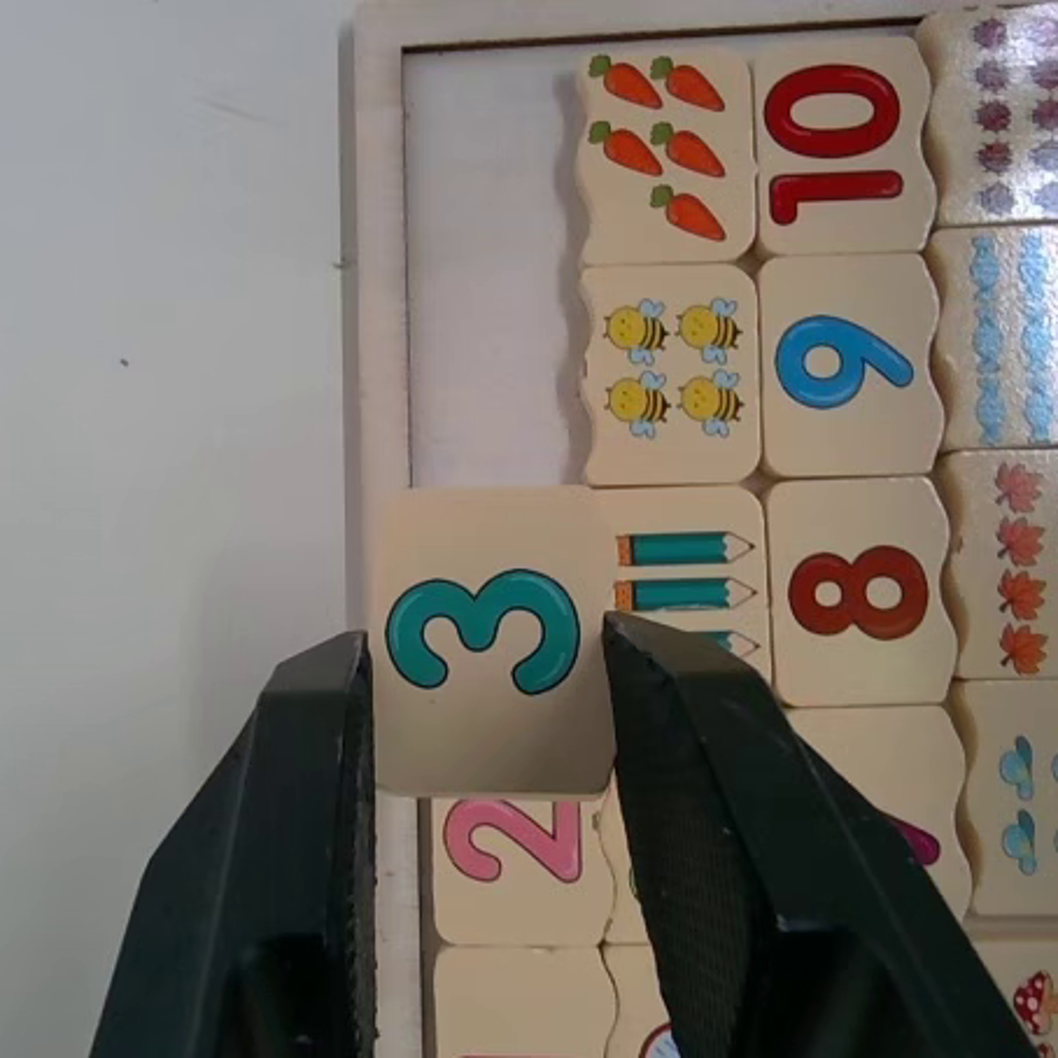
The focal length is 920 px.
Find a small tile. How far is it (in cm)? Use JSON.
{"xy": [854, 408], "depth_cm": 14.3}
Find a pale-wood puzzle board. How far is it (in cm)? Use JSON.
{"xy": [485, 250], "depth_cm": 15.2}
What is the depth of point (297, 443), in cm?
15.4
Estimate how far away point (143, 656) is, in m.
0.15
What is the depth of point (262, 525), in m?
0.15
